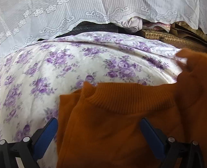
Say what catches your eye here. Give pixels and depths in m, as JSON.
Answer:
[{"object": "orange sweater", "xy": [116, 130], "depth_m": 0.111}, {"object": "floral bedspread", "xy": [27, 85], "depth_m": 0.172}]

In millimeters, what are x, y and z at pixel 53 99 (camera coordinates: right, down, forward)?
(-91, 26, 162)

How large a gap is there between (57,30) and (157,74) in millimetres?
421

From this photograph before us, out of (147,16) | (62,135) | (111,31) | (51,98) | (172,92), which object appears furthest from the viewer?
(111,31)

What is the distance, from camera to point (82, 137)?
0.103 meters

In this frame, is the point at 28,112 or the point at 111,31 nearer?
the point at 28,112

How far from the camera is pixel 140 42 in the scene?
0.231 m

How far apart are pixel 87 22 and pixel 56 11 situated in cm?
14.5

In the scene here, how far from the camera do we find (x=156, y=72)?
0.625 ft

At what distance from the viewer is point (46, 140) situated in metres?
0.072

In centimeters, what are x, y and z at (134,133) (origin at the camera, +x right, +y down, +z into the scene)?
(3.9, 6.0, 10.6)

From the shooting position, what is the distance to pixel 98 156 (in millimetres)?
87

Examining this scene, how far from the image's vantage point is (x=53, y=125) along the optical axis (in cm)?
9.4

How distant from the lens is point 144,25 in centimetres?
35.6

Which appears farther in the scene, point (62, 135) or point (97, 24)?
point (97, 24)

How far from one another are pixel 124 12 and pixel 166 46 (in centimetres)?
22.3

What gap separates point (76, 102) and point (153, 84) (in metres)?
0.142

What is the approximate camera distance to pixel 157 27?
347 mm
